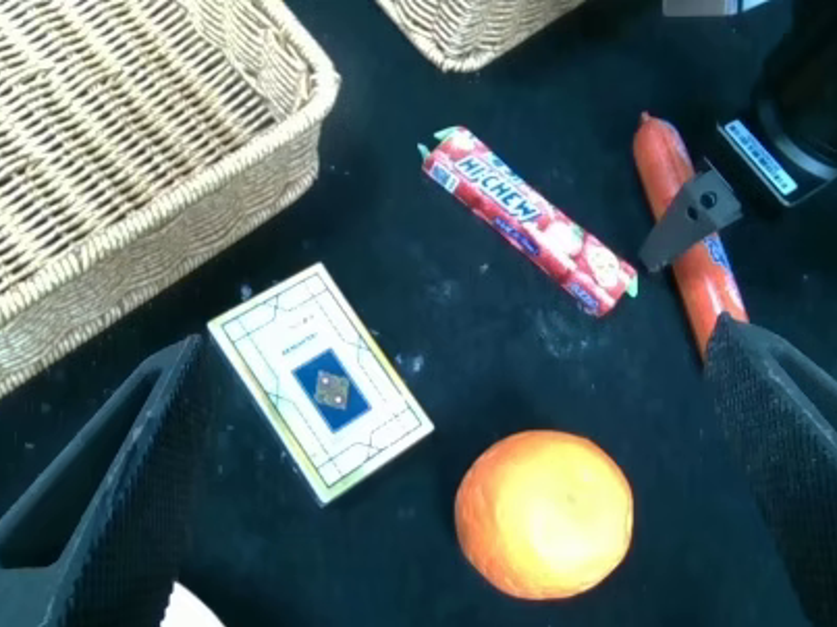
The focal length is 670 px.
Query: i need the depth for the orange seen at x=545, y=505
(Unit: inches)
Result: 10.0 in.
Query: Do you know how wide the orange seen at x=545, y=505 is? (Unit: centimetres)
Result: 6.9 cm.
